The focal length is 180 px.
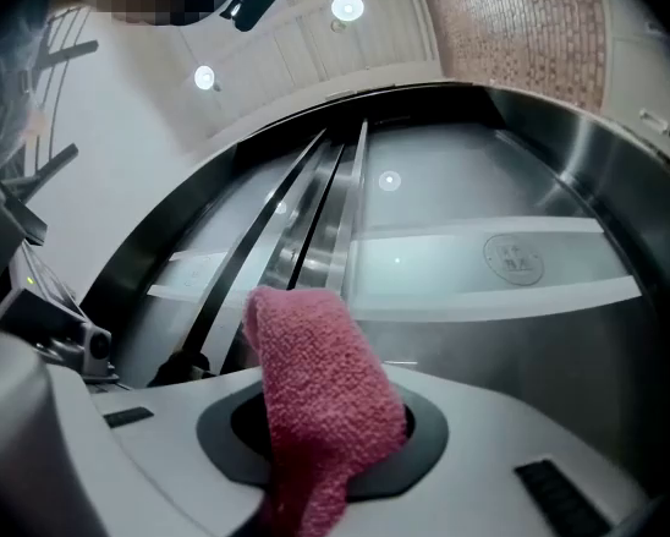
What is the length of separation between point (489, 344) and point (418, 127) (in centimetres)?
111.2

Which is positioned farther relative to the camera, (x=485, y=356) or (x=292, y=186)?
(x=292, y=186)

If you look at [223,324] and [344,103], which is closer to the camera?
[223,324]

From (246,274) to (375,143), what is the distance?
2.787ft

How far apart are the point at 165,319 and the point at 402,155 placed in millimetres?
1040

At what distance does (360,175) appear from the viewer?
43.4 cm

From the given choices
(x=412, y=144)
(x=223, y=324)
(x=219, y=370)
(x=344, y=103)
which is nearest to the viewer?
(x=219, y=370)

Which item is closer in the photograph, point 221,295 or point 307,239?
point 221,295

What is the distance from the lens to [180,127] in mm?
2693

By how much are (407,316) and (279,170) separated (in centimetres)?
100.3

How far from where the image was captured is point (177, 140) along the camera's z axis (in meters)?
2.714

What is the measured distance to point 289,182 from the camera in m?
0.546

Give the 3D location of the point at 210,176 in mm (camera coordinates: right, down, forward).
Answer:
(-827, -615, 1012)

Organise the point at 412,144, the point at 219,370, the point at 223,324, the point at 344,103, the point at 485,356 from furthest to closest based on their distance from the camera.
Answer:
the point at 344,103 > the point at 412,144 > the point at 223,324 > the point at 219,370 > the point at 485,356

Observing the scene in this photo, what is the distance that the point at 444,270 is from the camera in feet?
1.006

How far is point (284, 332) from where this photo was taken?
7.3 centimetres

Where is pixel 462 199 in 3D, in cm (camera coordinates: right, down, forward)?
(32.6, -17.3, 40.1)

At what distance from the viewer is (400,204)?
17.99 inches

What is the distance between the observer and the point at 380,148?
0.747 meters

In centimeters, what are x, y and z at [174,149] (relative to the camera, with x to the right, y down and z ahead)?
(-337.0, -250.3, 269.3)

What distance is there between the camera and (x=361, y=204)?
1.655ft

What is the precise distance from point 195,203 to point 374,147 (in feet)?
3.516

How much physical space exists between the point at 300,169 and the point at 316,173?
10.7 cm
